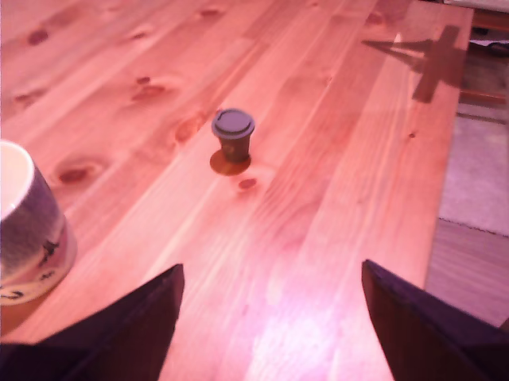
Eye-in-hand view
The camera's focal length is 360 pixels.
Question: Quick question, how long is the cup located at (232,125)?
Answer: 46 mm

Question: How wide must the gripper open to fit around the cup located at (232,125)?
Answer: 28 mm

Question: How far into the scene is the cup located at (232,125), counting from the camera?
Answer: 298 mm

